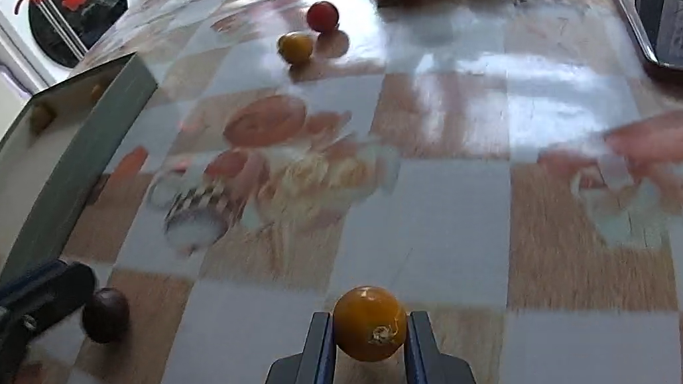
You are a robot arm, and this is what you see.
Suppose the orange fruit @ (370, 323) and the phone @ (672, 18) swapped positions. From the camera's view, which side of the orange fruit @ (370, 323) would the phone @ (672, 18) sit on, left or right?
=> left
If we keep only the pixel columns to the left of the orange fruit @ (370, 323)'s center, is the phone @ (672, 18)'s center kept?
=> no
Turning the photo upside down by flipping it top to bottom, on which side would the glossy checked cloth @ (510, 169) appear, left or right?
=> right
